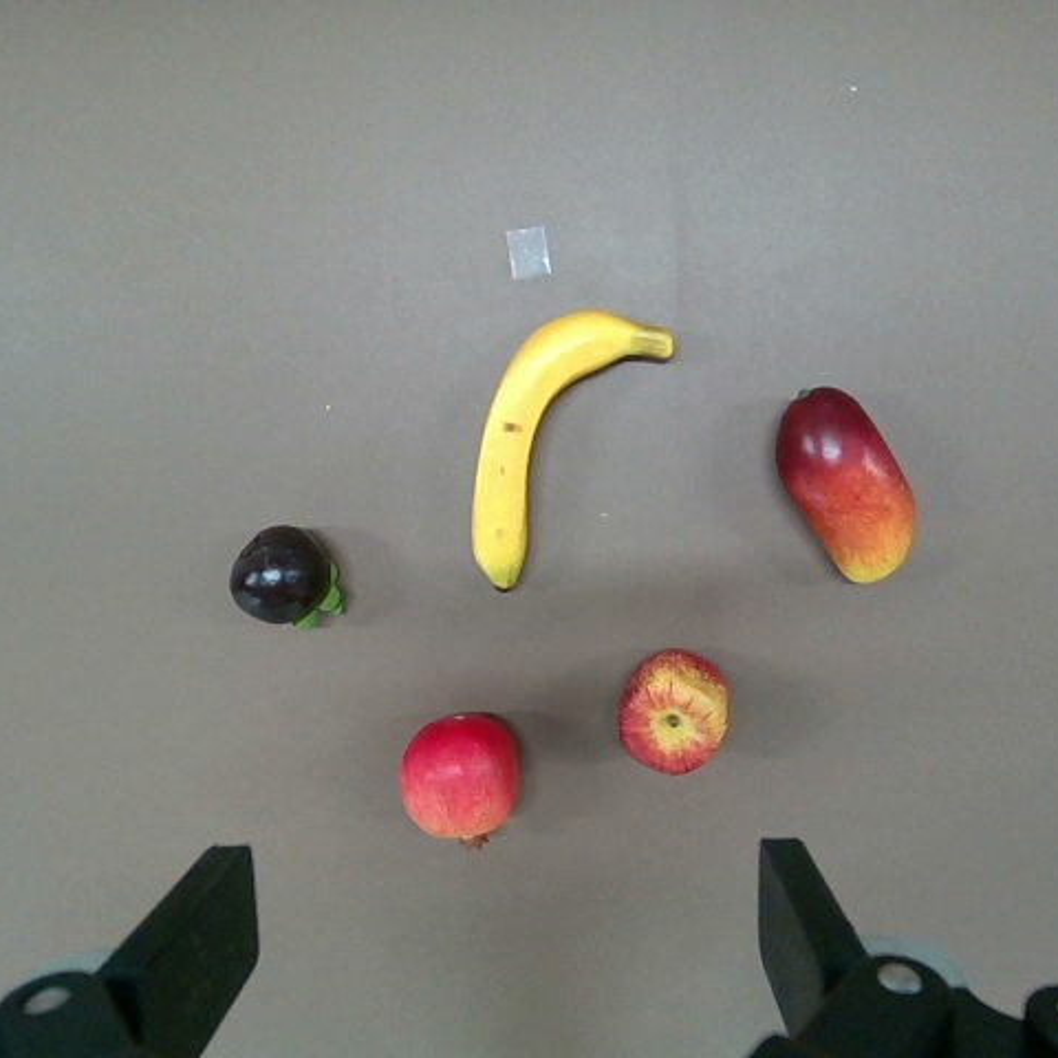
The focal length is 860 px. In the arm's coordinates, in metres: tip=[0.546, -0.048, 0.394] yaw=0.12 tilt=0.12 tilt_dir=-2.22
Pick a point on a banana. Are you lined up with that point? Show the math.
Banana: pixel (576, 342)
Going straight down, the gripper lands at: (603, 526)
Offset right in the image ≈ -0.013 m
Offset up in the image ≈ 0.115 m
Image right, in the arm's axes = (cos(yaw), sin(yaw)) = (cos(0.12), sin(0.12)) = (0.993, 0.120)
Image up, in the arm's axes = (-sin(yaw), cos(yaw)) = (-0.120, 0.993)
Move = offset right * image right + offset up * image up = -0.013 * (0.993, 0.120) + 0.115 * (-0.120, 0.993) = (-0.027, 0.113) m
New position = tip + move = (0.546, -0.048) + (-0.027, 0.113) = (0.519, 0.065) m
Length of the move = sqrt((-0.027)^2 + 0.113^2) = 0.116 m
Lined up (within 0.02 m)? 0.116 >= 0.02, so no
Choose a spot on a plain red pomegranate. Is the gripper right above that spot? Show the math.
Plain red pomegranate: pixel (459, 772)
Going straight down, the gripper lands at: (603, 526)
Offset right in the image ≈ -0.087 m
Offset up in the image ≈ -0.143 m
Image right, in the arm's axes = (cos(yaw), sin(yaw)) = (cos(0.12), sin(0.12)) = (0.993, 0.120)
Image up, in the arm's axes = (-sin(yaw), cos(yaw)) = (-0.120, 0.993)
Move = offset right * image right + offset up * image up = -0.087 * (0.993, 0.120) + (-0.143) * (-0.120, 0.993) = (-0.069, -0.152) m
New position = tip + move = (0.546, -0.048) + (-0.069, -0.152) = (0.477, -0.200) m
Length of the move = sqrt((-0.069)^2 + (-0.152)^2) = 0.167 m
Lined up (within 0.02 m)? 0.167 >= 0.02, so no
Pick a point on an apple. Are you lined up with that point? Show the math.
Apple: pixel (675, 693)
Going straight down, the gripper lands at: (603, 526)
Offset right in the image ≈ 0.045 m
Offset up in the image ≈ -0.090 m
Image right, in the arm's axes = (cos(yaw), sin(yaw)) = (cos(0.12), sin(0.12)) = (0.993, 0.120)
Image up, in the arm's axes = (-sin(yaw), cos(yaw)) = (-0.120, 0.993)
Move = offset right * image right + offset up * image up = 0.045 * (0.993, 0.120) + (-0.090) * (-0.120, 0.993) = (0.055, -0.084) m
New position = tip + move = (0.546, -0.048) + (0.055, -0.084) = (0.601, -0.132) m
Length of the move = sqrt(0.055^2 + (-0.084)^2) = 0.100 m
Lined up (within 0.02 m)? 0.100 >= 0.02, so no
